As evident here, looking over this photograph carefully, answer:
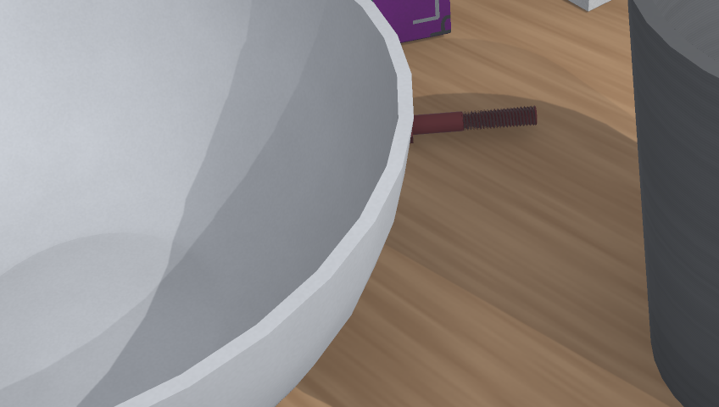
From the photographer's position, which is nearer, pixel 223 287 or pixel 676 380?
pixel 676 380

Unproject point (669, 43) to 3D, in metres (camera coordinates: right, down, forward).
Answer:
(0.048, -0.025, 0.160)

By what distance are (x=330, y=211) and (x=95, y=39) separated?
90 millimetres

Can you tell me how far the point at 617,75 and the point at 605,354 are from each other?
0.110 metres

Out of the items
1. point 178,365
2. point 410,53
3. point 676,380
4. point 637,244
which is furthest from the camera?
point 410,53

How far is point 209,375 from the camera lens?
0.157 metres

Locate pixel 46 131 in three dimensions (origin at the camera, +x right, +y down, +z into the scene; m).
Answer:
(-0.088, -0.020, 0.286)

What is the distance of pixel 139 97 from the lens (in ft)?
0.939

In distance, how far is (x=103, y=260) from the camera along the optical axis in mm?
271

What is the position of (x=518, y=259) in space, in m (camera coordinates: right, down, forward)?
(0.041, 0.014, 0.262)

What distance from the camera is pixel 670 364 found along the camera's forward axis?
221 millimetres

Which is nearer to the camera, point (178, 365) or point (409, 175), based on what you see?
point (178, 365)

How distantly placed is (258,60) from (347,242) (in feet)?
0.354

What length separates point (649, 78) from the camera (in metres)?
0.173

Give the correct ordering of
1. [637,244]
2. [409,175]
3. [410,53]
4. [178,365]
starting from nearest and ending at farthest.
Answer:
[178,365]
[637,244]
[409,175]
[410,53]

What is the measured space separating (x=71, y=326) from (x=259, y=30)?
90 millimetres

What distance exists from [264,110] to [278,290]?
5.1 cm

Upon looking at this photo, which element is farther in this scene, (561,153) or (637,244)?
(561,153)

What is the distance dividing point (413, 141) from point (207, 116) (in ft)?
0.200

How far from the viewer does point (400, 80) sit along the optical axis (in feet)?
0.685

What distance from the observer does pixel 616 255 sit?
0.260 m

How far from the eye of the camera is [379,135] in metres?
0.226

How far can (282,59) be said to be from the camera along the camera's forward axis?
265 millimetres
